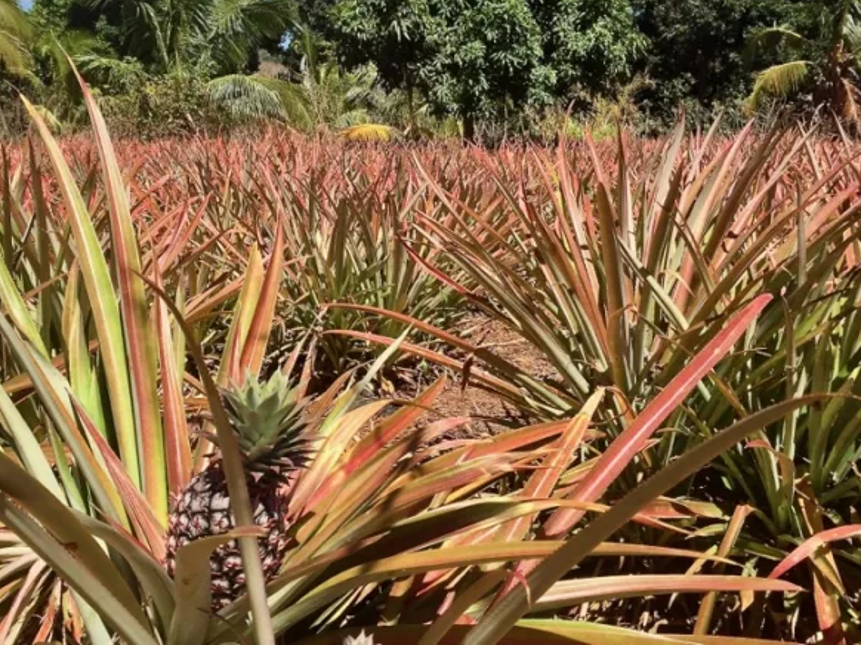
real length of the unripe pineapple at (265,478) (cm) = 25.0
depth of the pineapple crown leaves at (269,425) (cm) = 95.1
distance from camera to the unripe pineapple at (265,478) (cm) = 99.2
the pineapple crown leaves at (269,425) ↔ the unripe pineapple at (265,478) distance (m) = 0.074
